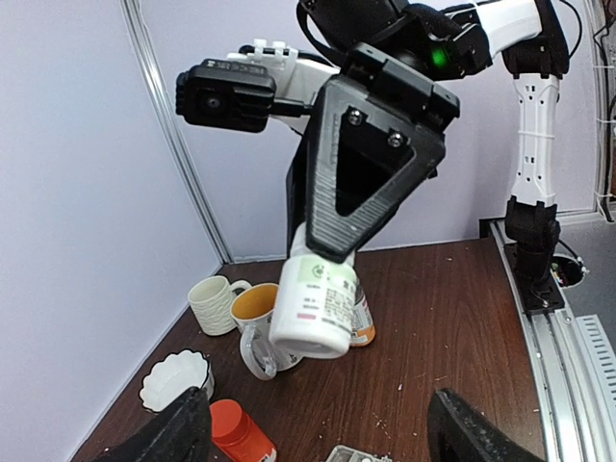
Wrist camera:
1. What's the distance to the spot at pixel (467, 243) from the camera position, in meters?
0.64 m
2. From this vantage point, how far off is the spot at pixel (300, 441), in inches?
14 in
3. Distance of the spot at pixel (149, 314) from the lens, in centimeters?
66 cm
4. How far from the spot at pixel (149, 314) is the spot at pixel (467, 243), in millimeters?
724 mm
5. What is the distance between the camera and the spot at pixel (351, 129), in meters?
0.14 m
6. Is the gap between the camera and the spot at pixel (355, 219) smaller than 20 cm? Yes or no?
yes
